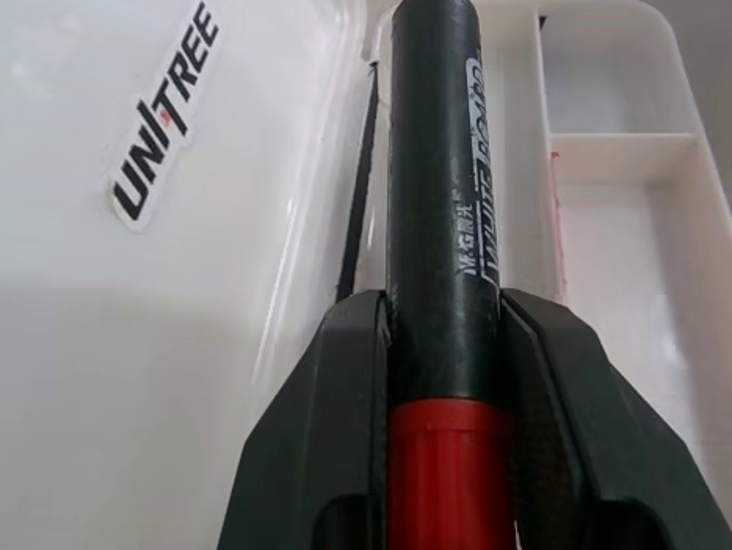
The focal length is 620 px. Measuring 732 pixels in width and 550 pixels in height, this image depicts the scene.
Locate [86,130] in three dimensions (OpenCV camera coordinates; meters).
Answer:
(-0.045, -0.024, 0.103)

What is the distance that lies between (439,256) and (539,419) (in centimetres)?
3.3

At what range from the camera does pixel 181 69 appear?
0.123m

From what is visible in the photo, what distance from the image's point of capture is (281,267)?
144 millimetres

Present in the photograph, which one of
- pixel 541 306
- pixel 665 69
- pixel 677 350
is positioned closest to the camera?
pixel 541 306

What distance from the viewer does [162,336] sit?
4.35 inches

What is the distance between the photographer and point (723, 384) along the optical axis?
0.426 ft

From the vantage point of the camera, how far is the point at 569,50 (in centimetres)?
19.6

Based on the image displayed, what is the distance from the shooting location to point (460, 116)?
11.2 centimetres

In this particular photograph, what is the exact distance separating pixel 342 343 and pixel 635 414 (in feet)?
0.115

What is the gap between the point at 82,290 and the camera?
99 millimetres

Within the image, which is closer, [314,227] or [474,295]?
[474,295]

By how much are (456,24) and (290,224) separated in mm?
60

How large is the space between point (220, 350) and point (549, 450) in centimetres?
7.5

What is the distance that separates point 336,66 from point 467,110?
0.083 metres

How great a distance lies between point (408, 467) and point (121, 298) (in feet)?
0.185

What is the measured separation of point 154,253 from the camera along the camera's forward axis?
0.112m

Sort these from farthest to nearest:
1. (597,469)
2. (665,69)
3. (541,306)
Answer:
(665,69) → (541,306) → (597,469)

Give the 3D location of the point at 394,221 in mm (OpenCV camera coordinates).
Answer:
(5, -9, 104)

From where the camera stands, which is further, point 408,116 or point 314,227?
point 314,227

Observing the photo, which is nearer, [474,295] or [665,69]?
[474,295]

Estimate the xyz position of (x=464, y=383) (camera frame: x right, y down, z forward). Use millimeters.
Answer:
(13, 14, 82)

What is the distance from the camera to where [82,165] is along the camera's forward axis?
0.332ft
